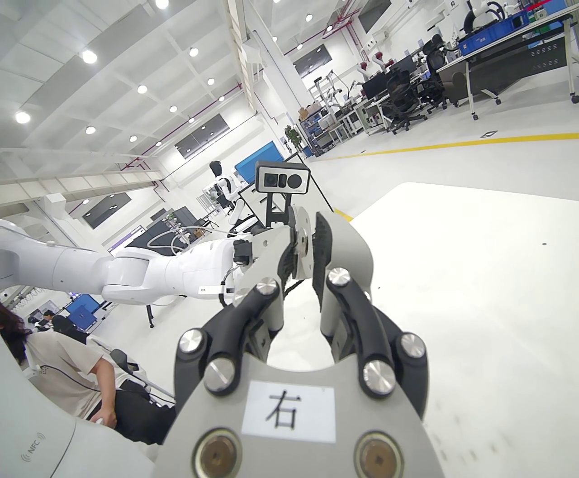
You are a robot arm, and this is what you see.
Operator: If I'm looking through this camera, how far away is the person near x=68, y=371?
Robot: 0.782 m
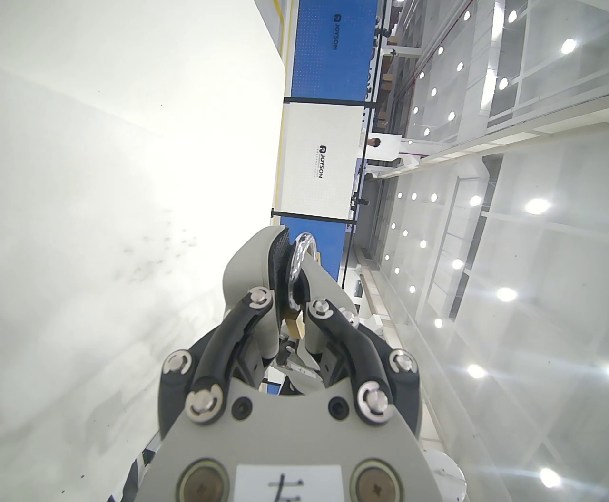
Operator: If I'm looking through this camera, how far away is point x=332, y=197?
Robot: 2.968 m
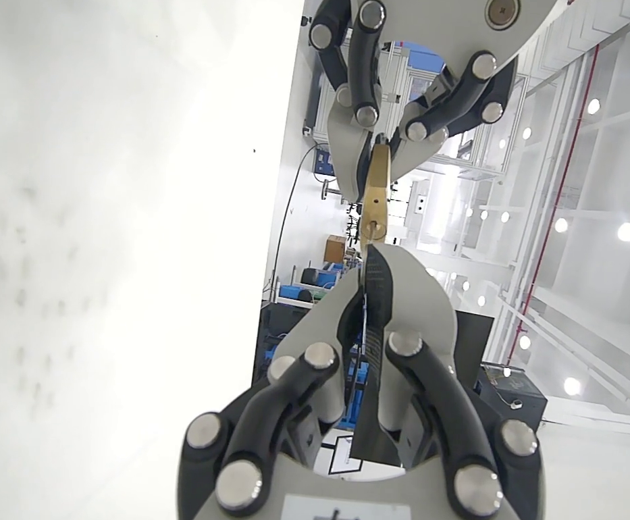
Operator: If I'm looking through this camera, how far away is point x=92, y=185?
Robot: 0.174 m
